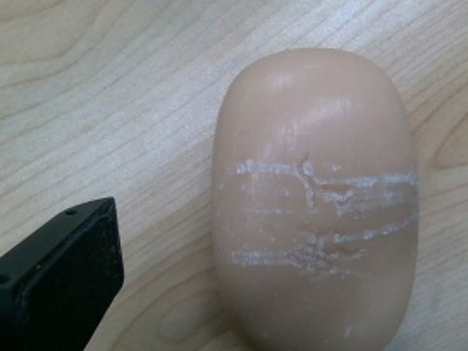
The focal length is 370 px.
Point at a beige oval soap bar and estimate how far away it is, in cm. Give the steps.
Pixel: (315, 207)
Opposite edges: (212, 209), (418, 209)
Apparent size = 418 - 212 = 206 px
Actual size: about 5.6 cm
Depth = focal length * actual size / apparent size = 370 * 5.6 / 206 = 10.1 cm
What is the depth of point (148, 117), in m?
0.121
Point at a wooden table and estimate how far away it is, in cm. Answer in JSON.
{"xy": [23, 104], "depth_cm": 12.1}
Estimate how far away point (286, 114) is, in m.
0.097
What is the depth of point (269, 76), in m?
0.100
